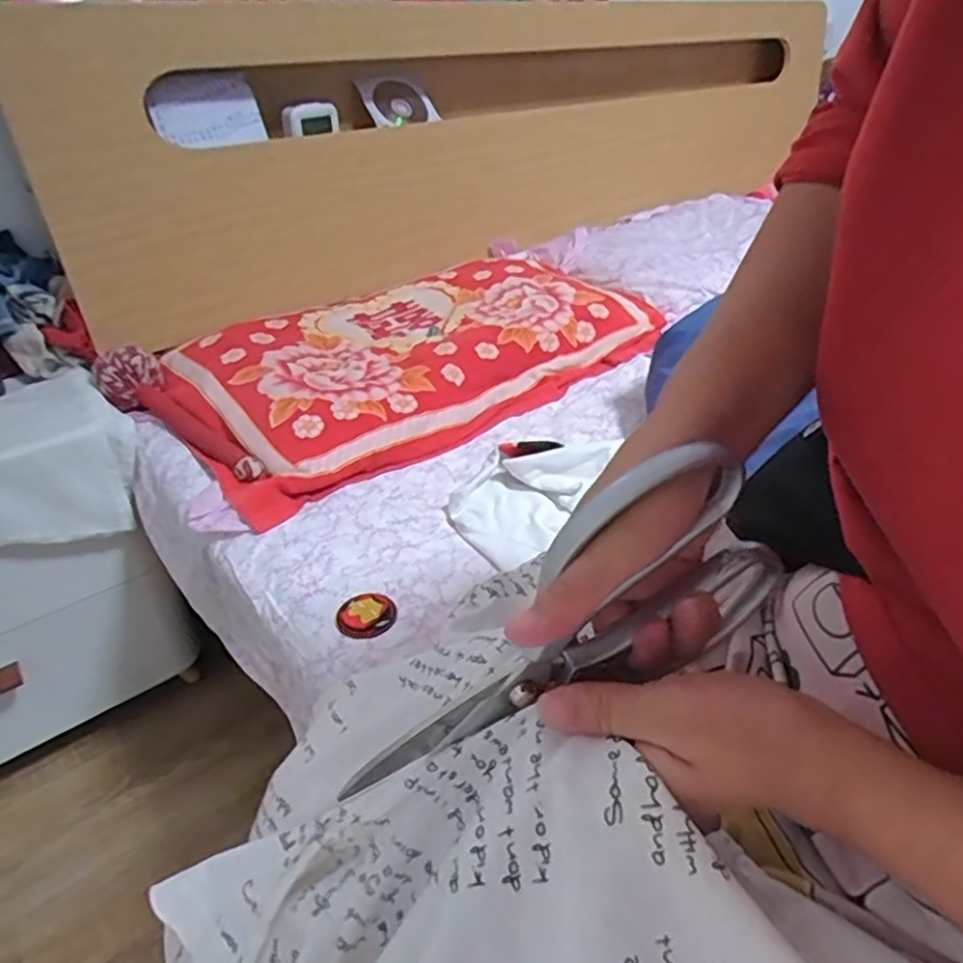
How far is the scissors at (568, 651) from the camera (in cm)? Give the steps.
Edge pixels: (356, 774), (762, 605)
True size parallel to the image plane ≈ 18.5 cm
Size in pixels = sqrt((762 - 356)^2 + (774 - 605)^2) = 440 px
Focal length ≈ 680 px
Depth = focal length * true size / size in pixels = 680 * 18.5 / 440 = 28.6 cm
